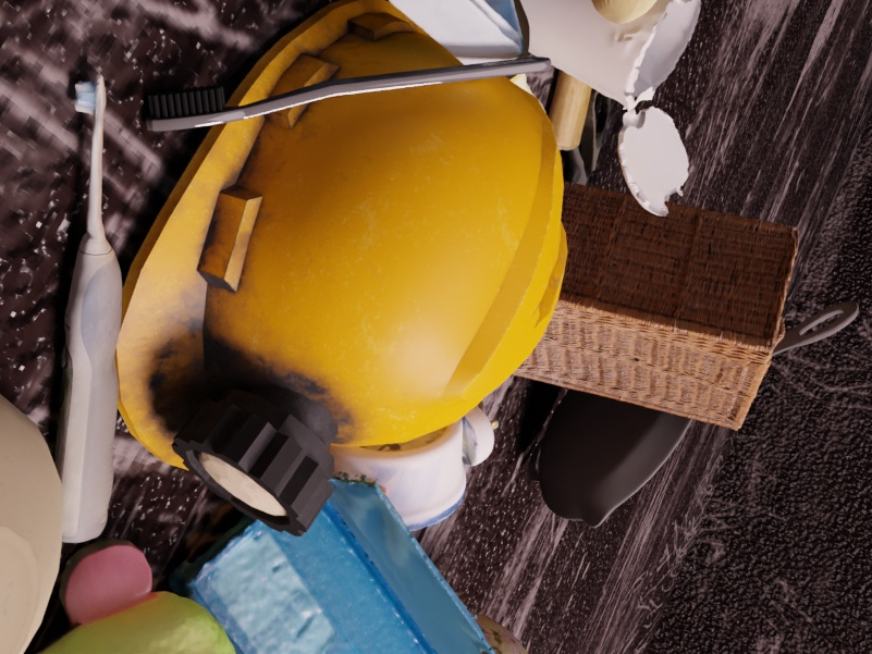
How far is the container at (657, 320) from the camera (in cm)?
72.8
